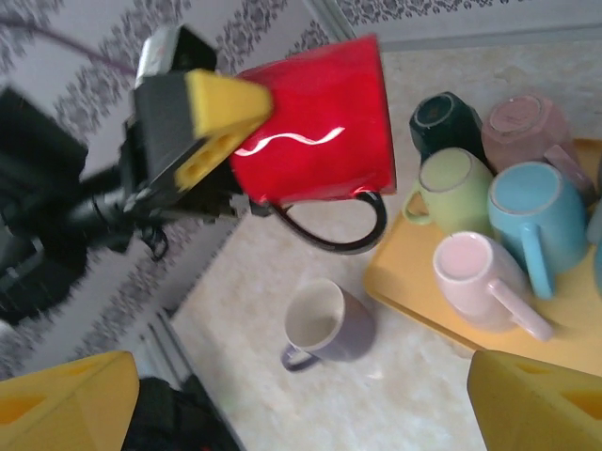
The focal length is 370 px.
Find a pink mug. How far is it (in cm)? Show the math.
Pixel: (482, 281)
Endpoints: (458, 314), (522, 272)
Size in the image = sqrt((522 - 458)^2 + (314 - 272)^2) = 77 px
Real size ≈ 7.0 cm
Distance from the camera = focal length * real size / size in the image = 370 * 7.0 / 77 = 33.6 cm
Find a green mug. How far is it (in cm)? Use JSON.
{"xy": [452, 183], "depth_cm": 37.5}
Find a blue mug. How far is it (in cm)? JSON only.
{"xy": [538, 216], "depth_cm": 31.2}
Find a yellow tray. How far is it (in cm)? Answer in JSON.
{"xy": [400, 277], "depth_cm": 47.8}
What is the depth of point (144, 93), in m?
0.184
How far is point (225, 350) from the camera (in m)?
0.619
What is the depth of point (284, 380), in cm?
51.7
